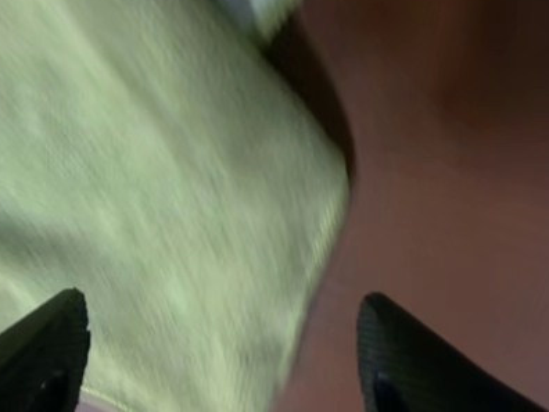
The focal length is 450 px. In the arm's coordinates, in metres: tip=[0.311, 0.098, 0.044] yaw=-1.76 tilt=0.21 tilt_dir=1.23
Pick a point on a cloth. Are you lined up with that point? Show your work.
Cloth: pixel (49, 139)
Where the gripper would land: (255, 201)
Gap right in the picture ~ -0.074 m
Gap up in the picture ~ 0.015 m
Picture right, in the arm's axes = (cos(yaw), sin(yaw)) = (cos(-1.76), sin(-1.76)) = (-0.188, -0.982)
Picture up, in the arm's axes = (-sin(yaw), cos(yaw)) = (0.982, -0.188)
Move = gap right * picture right + gap up * picture up = -0.074 * (-0.188, -0.982) + 0.015 * (0.982, -0.188) = (0.029, 0.070) m
Goal = tip + move = (0.311, 0.098) + (0.029, 0.070) = (0.340, 0.168) m
Length of the move = sqrt(0.029**2 + 0.070**2) = 0.076 m
Lined up (within 0.02 m)? 0.076 >= 0.02, so no
